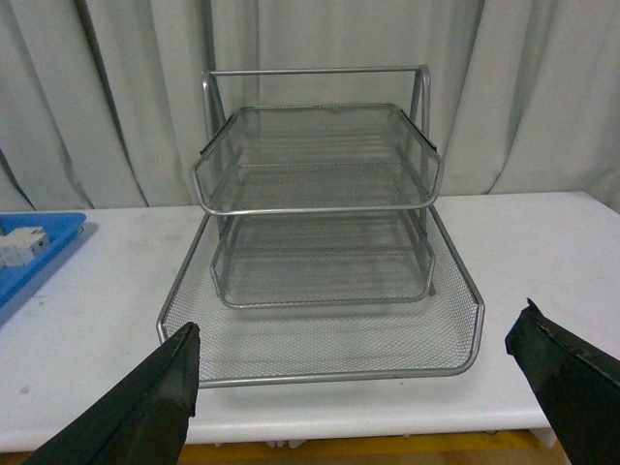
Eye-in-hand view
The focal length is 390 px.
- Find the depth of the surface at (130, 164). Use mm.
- ~708 millimetres
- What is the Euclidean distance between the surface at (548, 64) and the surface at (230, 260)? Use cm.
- ~57.4 centimetres
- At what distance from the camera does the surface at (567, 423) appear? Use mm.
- ~83 millimetres
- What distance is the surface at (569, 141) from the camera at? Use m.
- ~0.674 metres
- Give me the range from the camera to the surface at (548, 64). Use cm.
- ~59.1 centimetres
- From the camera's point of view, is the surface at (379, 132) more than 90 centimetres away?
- no
